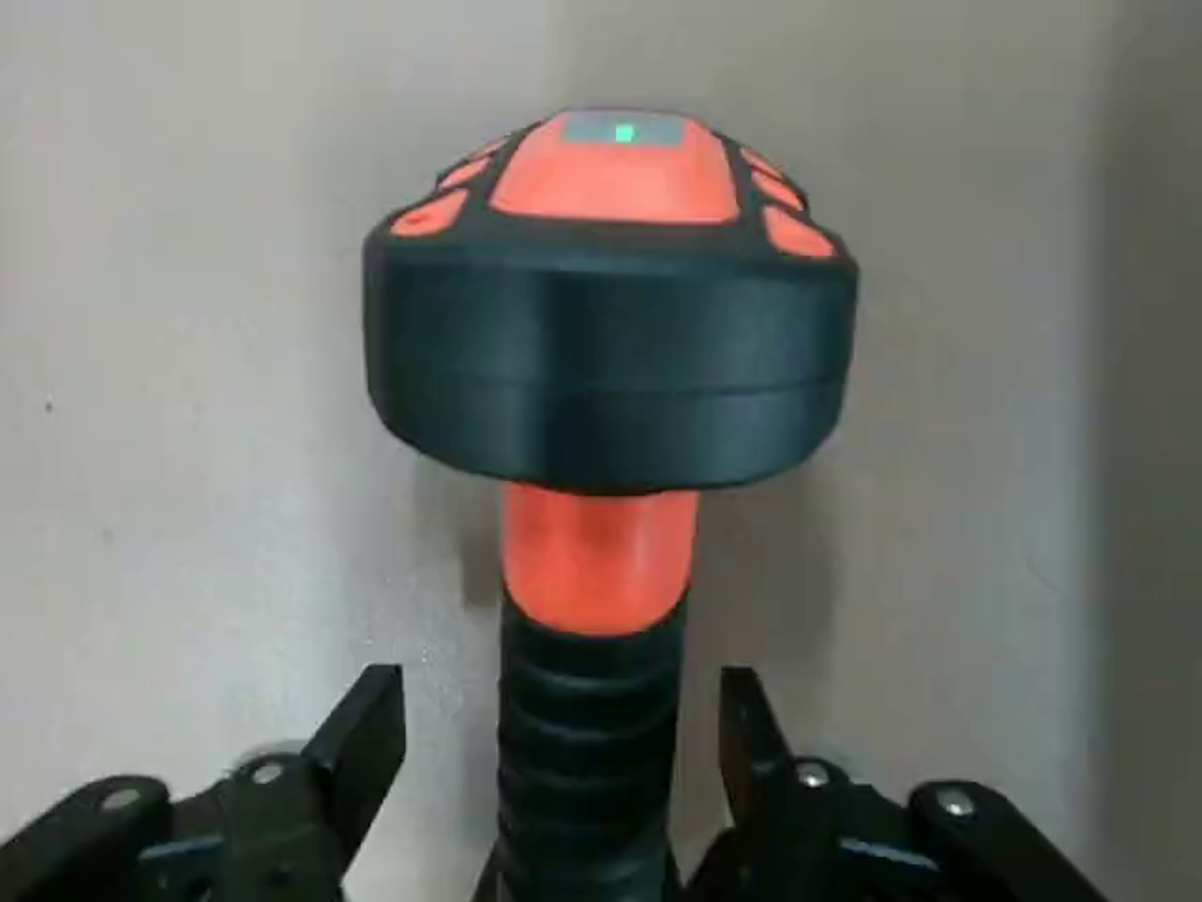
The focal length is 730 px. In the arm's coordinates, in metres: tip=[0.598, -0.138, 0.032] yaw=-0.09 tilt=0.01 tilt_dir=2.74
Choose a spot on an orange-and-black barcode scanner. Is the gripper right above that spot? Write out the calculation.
Orange-and-black barcode scanner: pixel (613, 320)
Where the gripper would land: (565, 697)
Error right in the picture ≈ 0.011 m
Error up in the picture ≈ 0.075 m
Picture right, in the arm's axes = (cos(yaw), sin(yaw)) = (cos(-0.09), sin(-0.09)) = (0.996, -0.090)
Picture up, in the arm's axes = (-sin(yaw), cos(yaw)) = (0.090, 0.996)
Move = error right × picture right + error up × picture up = 0.011 × (0.996, -0.090) + 0.075 × (0.090, 0.996) = (0.018, 0.074) m
New position = tip + move = (0.598, -0.138) + (0.018, 0.074) = (0.616, -0.064) m
Distance to move = √(0.018² + 0.074²) = 0.076 m
Lined up (within 0.02 m)? 0.076 ≥ 0.02, so no
